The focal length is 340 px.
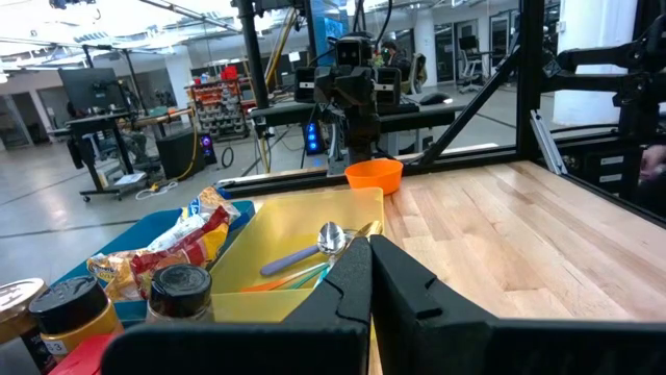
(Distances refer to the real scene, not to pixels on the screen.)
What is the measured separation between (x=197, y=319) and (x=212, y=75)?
5.012 metres

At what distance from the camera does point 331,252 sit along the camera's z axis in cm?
44.1

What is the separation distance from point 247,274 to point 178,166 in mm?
4262

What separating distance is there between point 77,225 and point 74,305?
3717mm

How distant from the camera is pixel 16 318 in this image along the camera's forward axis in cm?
24.5

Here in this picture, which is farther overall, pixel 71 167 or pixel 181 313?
pixel 71 167

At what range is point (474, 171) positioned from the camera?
718 millimetres

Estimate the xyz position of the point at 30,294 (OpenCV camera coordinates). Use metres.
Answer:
(-0.236, 0.079, 0.257)

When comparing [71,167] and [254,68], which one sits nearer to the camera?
[254,68]

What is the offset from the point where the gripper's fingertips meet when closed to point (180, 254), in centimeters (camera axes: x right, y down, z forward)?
(-16.1, 4.2, 21.7)

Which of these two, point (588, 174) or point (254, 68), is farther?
point (254, 68)

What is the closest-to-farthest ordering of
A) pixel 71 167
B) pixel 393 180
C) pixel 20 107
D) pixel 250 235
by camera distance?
pixel 250 235 < pixel 393 180 < pixel 20 107 < pixel 71 167

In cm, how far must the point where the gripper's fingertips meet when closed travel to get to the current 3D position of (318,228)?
45.0

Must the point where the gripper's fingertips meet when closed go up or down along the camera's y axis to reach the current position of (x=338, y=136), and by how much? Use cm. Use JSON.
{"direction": "up", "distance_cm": 14.5}

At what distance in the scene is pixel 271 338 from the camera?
0.116 feet

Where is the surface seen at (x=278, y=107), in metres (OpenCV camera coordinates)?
(-0.208, -0.301, 1.214)

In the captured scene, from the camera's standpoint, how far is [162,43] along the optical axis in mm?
4464

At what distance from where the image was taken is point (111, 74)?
12.505ft

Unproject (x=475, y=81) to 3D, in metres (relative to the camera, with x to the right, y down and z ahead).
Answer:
(1.736, -1.371, 4.194)

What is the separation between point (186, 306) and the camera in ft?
0.828

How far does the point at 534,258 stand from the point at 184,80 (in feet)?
16.963

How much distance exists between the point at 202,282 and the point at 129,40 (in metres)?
5.304

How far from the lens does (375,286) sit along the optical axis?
8.7cm

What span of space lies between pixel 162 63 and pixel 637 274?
5.360m

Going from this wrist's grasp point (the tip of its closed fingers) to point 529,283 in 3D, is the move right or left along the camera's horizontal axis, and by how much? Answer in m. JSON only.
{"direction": "right", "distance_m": 0.197}

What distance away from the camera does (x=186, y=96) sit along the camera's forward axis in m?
4.752

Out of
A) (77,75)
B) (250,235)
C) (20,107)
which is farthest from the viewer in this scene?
(20,107)
